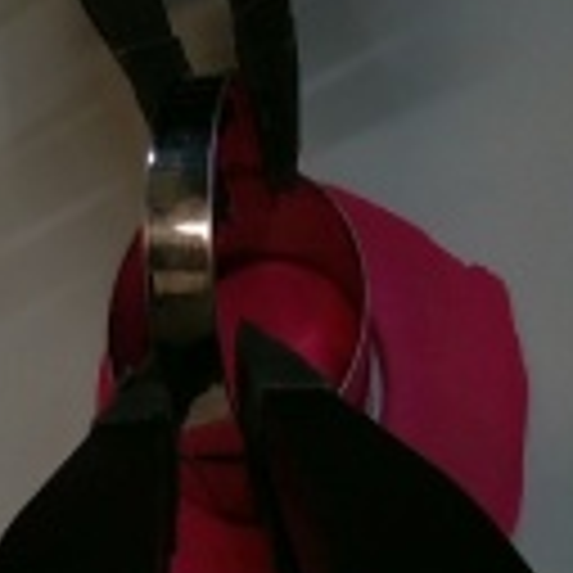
Question: What depth would a depth sensor at the camera report for the spot at (124, 570), in centimetres? A rough figure will do. Don't use digits.
Answer: Eight centimetres

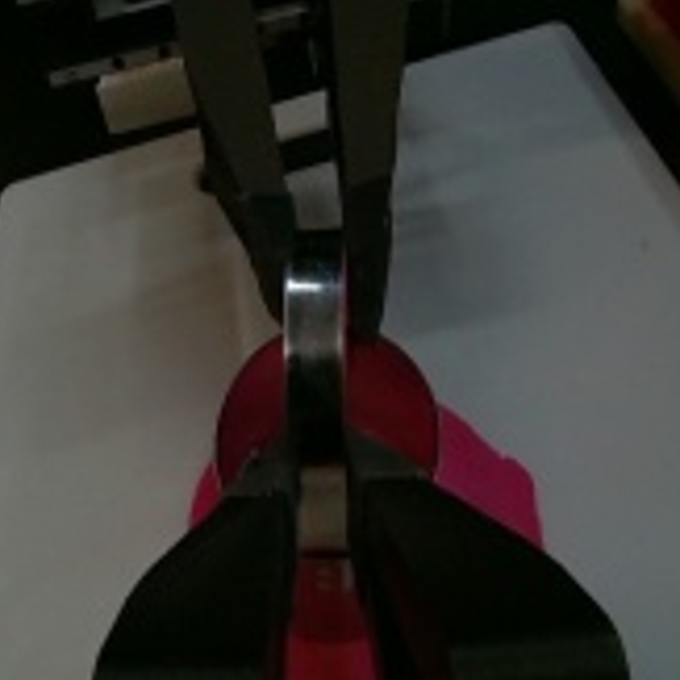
Question: What depth would a depth sensor at the camera report for the spot at (519, 410), in centimetres? A rough figure will do. Don't use digits.
Answer: Twenty-one centimetres

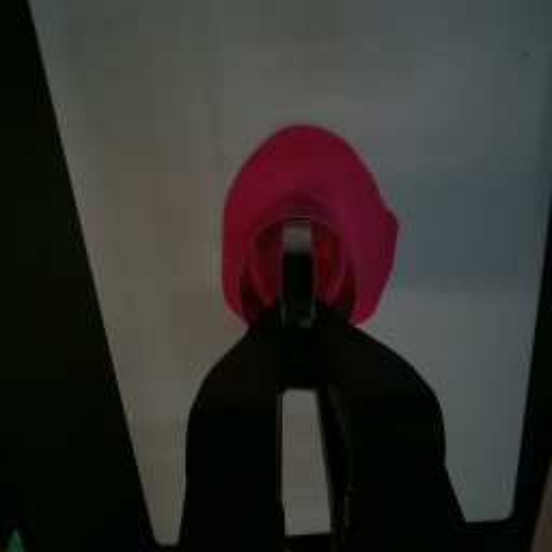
Question: What depth would a depth sensor at the camera report for the spot at (266, 341), in centimetres? A rough figure will do. Don't use digits.
Answer: Ten centimetres

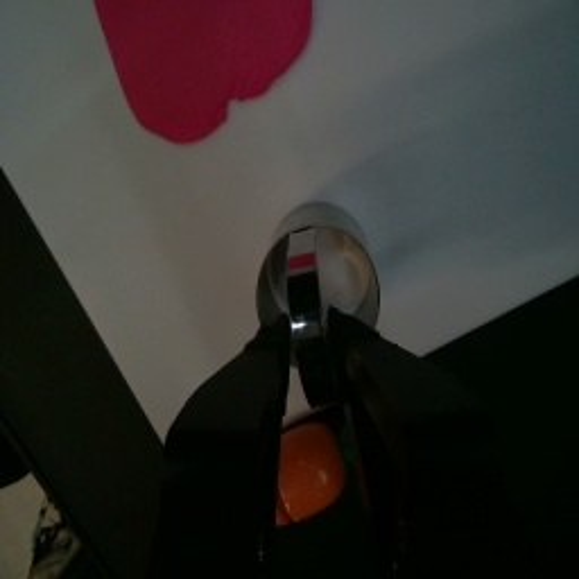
Question: What depth would a depth sensor at the camera report for the spot at (530, 73), in centimetres? A rough figure will do. Don't use digits.
Answer: Sixteen centimetres

